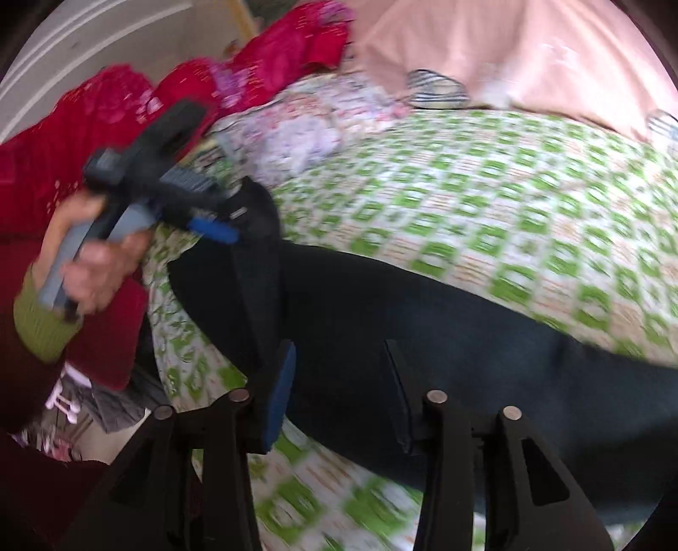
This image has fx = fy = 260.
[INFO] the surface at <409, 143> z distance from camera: 42 cm
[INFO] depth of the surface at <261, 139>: 50 cm
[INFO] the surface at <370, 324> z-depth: 19 cm
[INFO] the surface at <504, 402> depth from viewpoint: 12 cm
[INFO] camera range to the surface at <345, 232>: 31 cm
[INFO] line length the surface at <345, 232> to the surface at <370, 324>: 15 cm
